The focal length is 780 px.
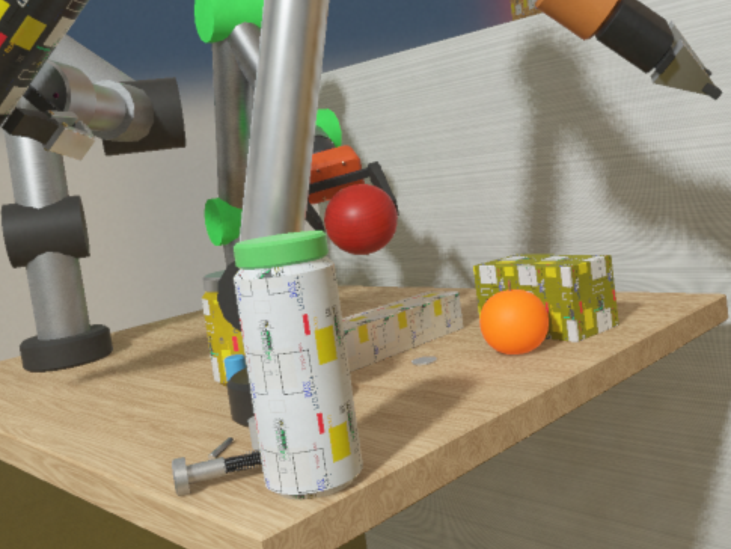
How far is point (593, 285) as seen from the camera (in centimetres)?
74.5

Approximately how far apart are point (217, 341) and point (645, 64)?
451 mm

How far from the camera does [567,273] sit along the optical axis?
28.54 inches

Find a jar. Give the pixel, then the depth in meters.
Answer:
(297, 364), 0.456 meters

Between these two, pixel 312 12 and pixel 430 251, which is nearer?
pixel 312 12

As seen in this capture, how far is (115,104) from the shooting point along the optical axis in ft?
2.576

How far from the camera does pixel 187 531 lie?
1.624ft

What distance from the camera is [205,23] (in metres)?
1.081

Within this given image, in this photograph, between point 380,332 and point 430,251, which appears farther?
point 430,251

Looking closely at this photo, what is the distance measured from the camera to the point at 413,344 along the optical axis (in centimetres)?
80.8

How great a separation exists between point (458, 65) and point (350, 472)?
32.08 inches

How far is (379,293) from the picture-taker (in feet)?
3.899

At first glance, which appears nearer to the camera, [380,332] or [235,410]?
[235,410]

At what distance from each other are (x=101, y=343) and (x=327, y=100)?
0.611 meters

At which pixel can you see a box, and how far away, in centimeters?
(561, 290), 73.5 centimeters

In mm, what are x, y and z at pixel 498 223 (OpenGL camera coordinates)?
(198, 75, -1156)

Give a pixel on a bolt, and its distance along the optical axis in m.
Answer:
[210,469], 0.510 m

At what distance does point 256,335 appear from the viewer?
0.460 metres

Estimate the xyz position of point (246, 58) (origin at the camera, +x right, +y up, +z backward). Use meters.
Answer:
(-0.165, 0.300, -1.083)

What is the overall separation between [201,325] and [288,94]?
0.603 metres
